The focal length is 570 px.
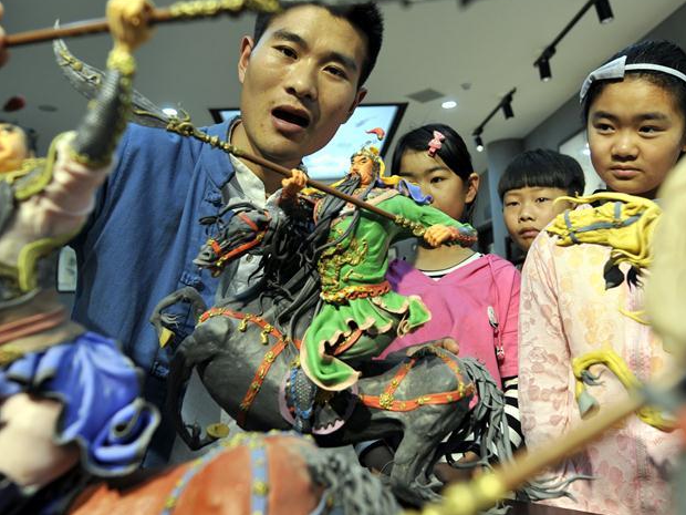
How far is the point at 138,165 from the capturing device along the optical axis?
124 centimetres

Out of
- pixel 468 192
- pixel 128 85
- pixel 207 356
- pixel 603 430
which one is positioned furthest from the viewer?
pixel 468 192

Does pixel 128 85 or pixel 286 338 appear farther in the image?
pixel 286 338

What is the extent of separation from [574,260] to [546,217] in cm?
105

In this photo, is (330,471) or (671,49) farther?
(671,49)

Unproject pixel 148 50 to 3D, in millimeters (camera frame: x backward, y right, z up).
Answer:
(-3797, -1287, 1374)

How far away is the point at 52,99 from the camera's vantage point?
4.39 m

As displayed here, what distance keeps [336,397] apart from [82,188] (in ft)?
2.34

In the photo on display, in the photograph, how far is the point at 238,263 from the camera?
1348 millimetres

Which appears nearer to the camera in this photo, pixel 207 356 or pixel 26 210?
pixel 26 210

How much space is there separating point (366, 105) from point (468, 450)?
12.6 ft

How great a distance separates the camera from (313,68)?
120 cm

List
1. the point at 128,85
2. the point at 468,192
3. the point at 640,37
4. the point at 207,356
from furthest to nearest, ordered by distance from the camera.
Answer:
the point at 640,37, the point at 468,192, the point at 207,356, the point at 128,85

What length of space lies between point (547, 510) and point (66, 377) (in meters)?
0.97

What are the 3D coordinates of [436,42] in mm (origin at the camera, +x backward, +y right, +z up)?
(-3963, 655, 1504)

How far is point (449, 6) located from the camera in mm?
3464

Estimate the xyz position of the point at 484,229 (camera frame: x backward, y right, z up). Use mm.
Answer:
(-6508, 1615, 319)

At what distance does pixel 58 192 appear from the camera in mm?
562

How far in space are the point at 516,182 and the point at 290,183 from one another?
4.80 feet

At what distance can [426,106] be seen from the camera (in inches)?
200

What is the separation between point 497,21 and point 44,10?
9.39ft

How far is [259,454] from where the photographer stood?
549 millimetres

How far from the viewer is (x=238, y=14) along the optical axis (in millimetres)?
531
